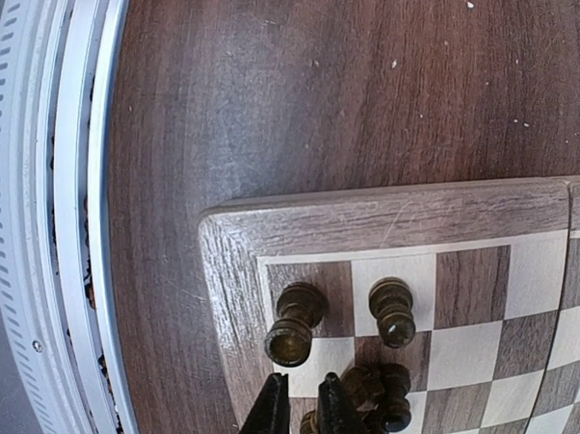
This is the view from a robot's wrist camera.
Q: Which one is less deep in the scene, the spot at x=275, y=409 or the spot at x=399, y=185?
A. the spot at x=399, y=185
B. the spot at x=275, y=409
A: B
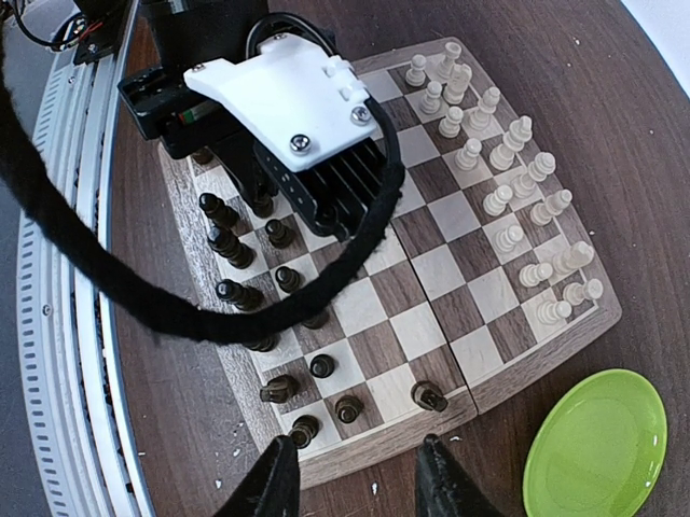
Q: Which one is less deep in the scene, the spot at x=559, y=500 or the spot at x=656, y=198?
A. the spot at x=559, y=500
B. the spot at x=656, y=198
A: A
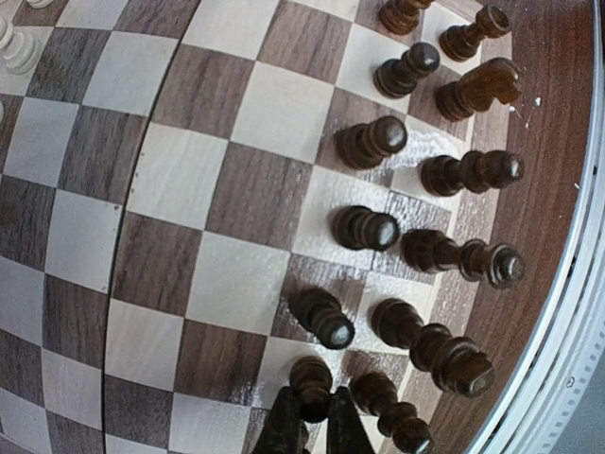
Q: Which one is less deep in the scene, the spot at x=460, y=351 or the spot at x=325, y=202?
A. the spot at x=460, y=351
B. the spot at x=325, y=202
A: A
